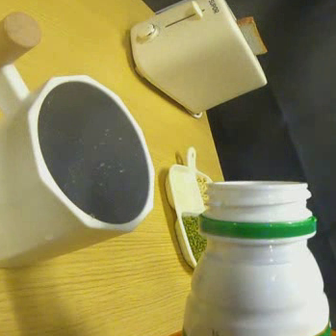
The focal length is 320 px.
Q: Between point (232, 117) and point (38, 325), what's closest to the camera?
A: point (38, 325)
Q: From where the camera stands, is point (280, 162) or point (159, 86) closer?
A: point (159, 86)
Q: Which is the far one, point (8, 96) or point (242, 141)?
A: point (242, 141)
Q: Need depth of point (299, 1) from the camera. Measure in cm. A rough figure will do. Say it as you would aloud.
A: sixty-nine centimetres
Q: What distance is there between point (280, 162) and point (38, 325), in cm? A rough figure will do. Say it as you would aloud.
A: sixty centimetres
Q: Give an estimate of the distance between point (232, 117) and point (299, 1). Measure in cm. A rough figure will do. Say it as you would aloud.
A: forty-three centimetres
